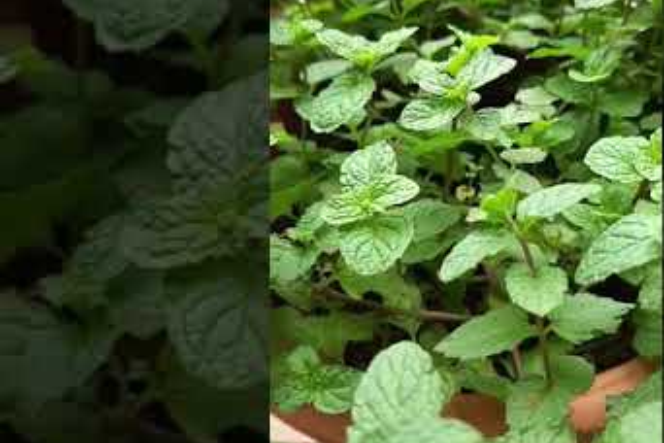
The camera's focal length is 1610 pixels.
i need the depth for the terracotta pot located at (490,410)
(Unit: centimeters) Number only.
86.2

